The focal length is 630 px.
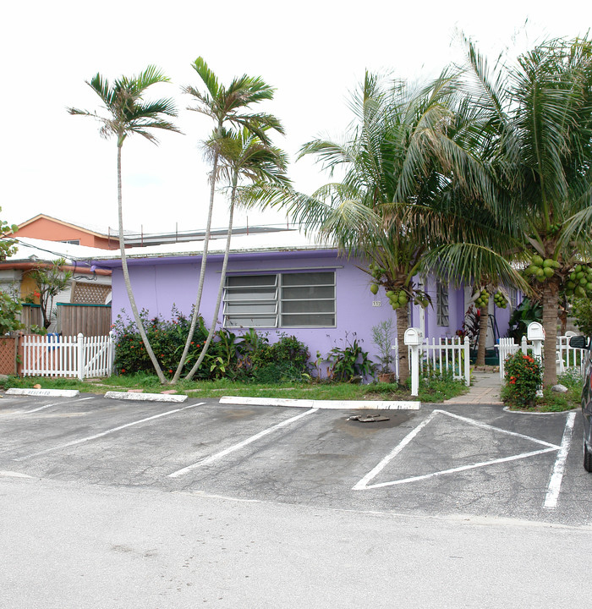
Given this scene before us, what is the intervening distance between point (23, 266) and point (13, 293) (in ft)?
3.05

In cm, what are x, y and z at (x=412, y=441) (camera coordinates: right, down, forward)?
(158, 186, 853)

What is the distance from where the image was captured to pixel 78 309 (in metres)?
17.5

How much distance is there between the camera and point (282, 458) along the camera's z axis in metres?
7.92

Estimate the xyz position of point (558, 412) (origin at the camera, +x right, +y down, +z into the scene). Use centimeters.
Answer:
(416, 171, 995)

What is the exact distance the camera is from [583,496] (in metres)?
6.04

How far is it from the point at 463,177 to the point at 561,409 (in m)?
4.03

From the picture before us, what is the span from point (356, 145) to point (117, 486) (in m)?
7.60

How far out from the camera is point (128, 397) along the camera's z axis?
12.7 meters

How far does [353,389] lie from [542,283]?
4.06 meters

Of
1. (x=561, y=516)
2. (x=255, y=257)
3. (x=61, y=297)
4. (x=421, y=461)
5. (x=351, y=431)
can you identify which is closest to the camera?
(x=561, y=516)

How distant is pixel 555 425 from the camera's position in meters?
9.07

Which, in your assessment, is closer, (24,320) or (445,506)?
(445,506)

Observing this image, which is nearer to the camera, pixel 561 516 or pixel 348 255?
pixel 561 516

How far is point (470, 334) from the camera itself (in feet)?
63.4

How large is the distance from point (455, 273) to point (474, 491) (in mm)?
4708

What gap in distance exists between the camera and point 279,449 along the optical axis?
836 centimetres

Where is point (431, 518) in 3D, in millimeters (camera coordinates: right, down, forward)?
(1202, 1891, 5570)

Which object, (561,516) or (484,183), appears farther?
(484,183)

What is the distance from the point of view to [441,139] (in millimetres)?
9836

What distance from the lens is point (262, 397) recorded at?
39.2 ft

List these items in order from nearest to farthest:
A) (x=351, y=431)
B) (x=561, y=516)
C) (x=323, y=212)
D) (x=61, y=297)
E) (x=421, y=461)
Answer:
(x=561, y=516) → (x=421, y=461) → (x=351, y=431) → (x=323, y=212) → (x=61, y=297)

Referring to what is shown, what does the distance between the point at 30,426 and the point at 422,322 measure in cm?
802
